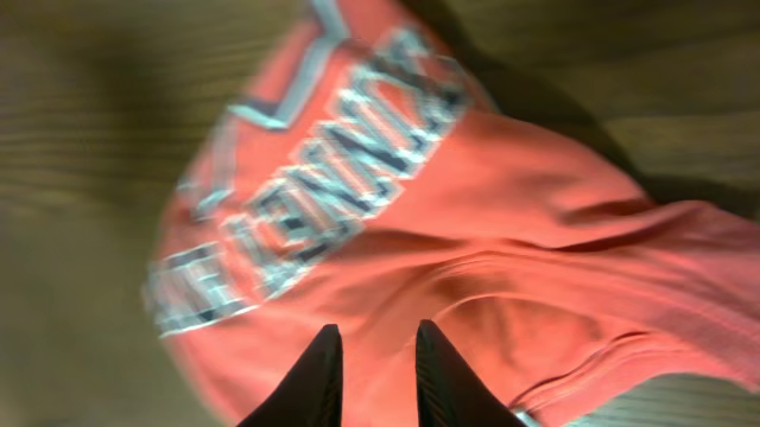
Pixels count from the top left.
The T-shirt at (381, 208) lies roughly 102 millimetres from the fingertips.
